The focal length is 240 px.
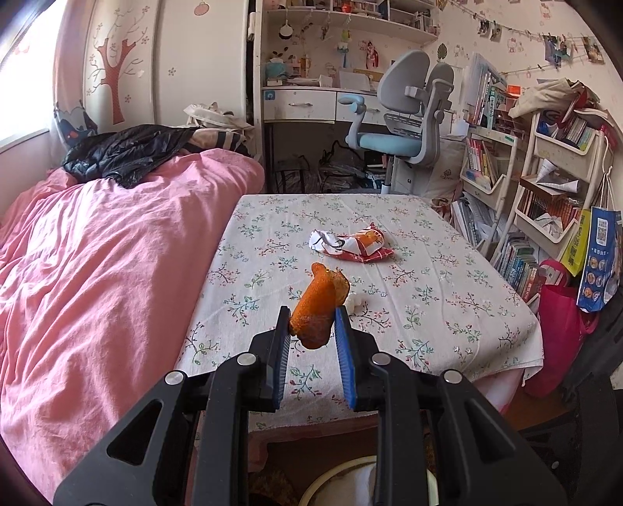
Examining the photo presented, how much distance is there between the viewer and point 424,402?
2.45 inches

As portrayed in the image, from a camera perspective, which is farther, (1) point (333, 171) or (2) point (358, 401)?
(1) point (333, 171)

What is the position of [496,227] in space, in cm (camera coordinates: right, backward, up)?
(80.7, -80.4, 11.2)

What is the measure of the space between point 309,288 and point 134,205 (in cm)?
49.5

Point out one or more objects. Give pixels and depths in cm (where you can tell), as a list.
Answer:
- floral tablecloth (428, 281): 33.7 cm
- pink duvet (97, 253)
- pink bag (561, 331)

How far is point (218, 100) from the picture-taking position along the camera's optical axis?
105.6 cm

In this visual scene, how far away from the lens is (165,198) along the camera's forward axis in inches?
17.57

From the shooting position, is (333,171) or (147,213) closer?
(147,213)

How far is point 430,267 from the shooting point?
14.39 inches

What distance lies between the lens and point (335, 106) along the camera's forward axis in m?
1.180

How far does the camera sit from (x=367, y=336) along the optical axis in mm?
97

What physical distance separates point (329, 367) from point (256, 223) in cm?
33.3

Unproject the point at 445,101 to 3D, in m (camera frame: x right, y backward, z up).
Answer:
(0.546, -0.708, 0.614)

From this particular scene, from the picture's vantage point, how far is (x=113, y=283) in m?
0.230

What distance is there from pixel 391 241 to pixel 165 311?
15.30 inches

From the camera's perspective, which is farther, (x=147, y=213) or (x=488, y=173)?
(x=488, y=173)

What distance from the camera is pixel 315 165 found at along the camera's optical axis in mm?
1745

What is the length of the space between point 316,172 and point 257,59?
36.18 inches
